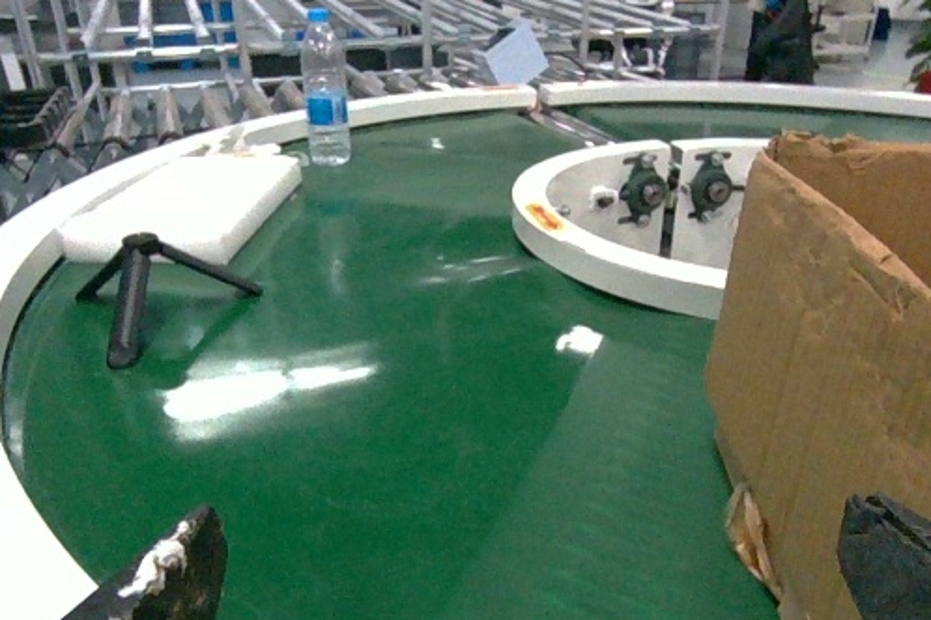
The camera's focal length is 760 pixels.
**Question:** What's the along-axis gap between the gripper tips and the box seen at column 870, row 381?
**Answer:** 15.6 centimetres

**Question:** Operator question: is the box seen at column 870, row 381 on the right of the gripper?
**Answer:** yes

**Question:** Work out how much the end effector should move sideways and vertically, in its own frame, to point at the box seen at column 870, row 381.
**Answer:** right: 13.7 centimetres, down: 7.6 centimetres

